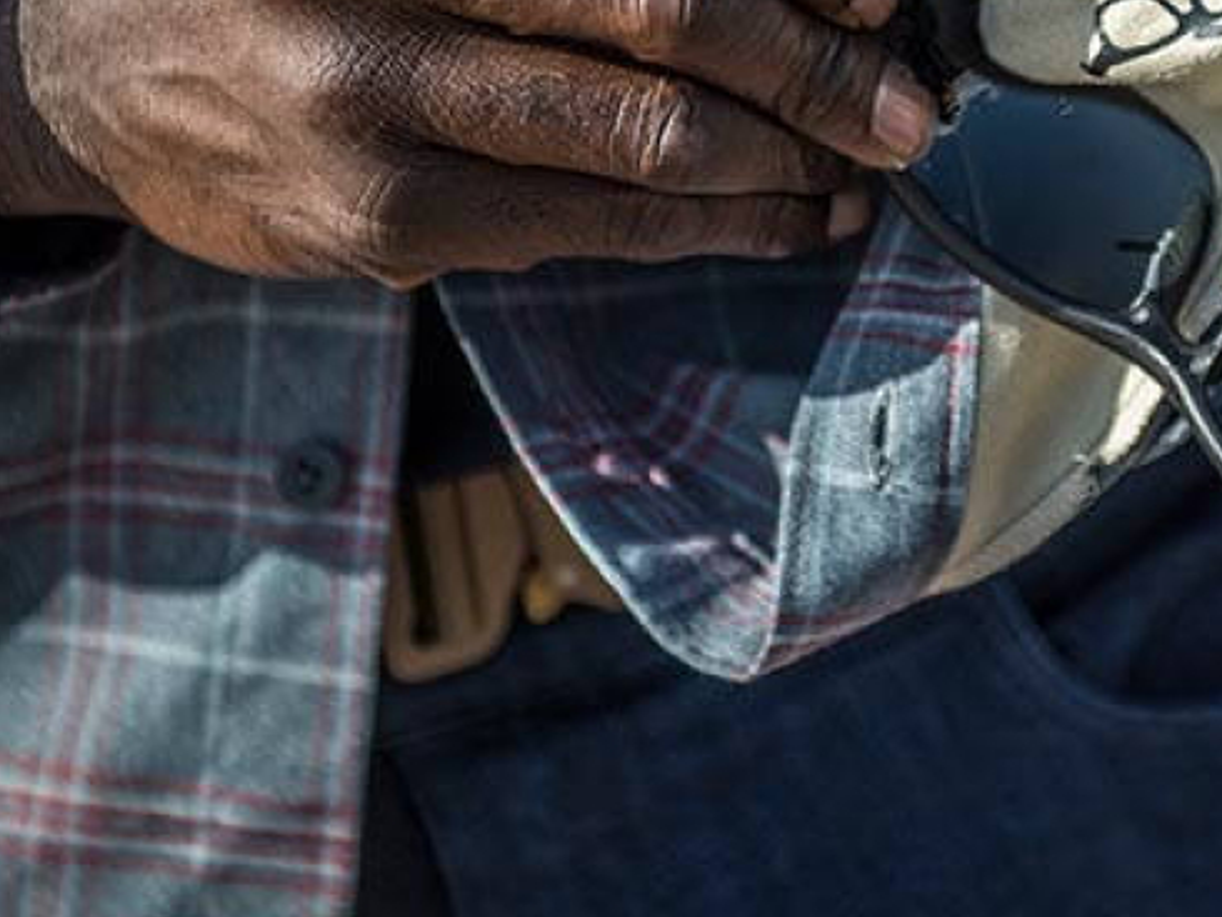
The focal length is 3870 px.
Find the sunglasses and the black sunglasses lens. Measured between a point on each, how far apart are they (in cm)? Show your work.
Sunglasses: at (1148, 208), depth ≈ 58.9 cm
Black sunglasses lens: at (1073, 188), depth ≈ 58.9 cm
Offset across the image ≈ 1.2 cm
Depth offset = 58.9 − 58.9 = 0.0 cm
Total distance = √(offset across the image² + depth offset²) = √(1.2² + 0.0²) = 1.2 cm
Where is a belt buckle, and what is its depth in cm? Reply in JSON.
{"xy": [476, 570], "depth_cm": 65.2}
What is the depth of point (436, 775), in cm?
65.7
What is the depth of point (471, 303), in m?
0.624
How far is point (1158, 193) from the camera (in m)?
0.590
